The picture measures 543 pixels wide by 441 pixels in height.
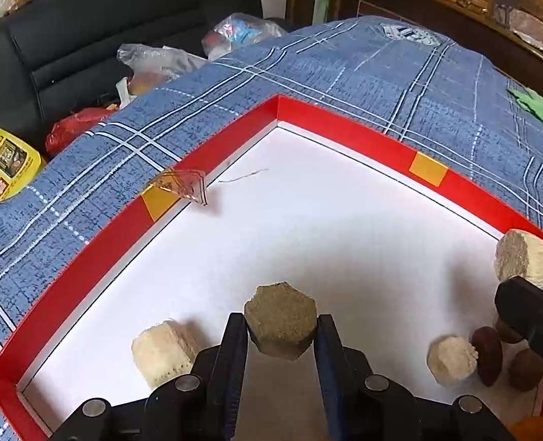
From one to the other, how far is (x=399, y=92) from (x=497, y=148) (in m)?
0.117

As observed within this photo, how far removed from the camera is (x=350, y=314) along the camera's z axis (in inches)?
5.68

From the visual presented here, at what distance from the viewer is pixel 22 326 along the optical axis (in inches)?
3.90

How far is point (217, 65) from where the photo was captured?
0.301 meters

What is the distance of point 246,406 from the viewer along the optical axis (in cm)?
11.4

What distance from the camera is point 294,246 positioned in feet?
0.551

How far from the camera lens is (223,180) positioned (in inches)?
7.68

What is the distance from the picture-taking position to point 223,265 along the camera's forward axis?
157mm

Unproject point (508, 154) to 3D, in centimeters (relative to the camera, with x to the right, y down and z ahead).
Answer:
(24.3, -7.3, 24.7)

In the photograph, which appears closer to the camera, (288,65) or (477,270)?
(477,270)

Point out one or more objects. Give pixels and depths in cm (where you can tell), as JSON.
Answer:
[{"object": "clear plastic scrap", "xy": [182, 185]}, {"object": "red-rimmed white tray", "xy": [374, 139], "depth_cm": 20.5}, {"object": "brown hexagonal block", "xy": [281, 313], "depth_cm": 11.0}, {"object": "black sofa", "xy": [96, 23], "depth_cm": 70.0}, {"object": "pale block", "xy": [164, 354], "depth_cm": 10.3}]

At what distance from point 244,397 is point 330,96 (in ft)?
0.862

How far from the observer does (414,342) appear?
0.445 ft

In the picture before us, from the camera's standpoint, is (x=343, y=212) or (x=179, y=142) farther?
(x=179, y=142)

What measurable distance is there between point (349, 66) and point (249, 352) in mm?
336

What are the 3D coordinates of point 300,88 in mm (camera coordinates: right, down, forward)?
(27, -129, 283)

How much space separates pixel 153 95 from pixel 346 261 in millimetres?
225

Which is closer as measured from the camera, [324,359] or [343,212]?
[324,359]
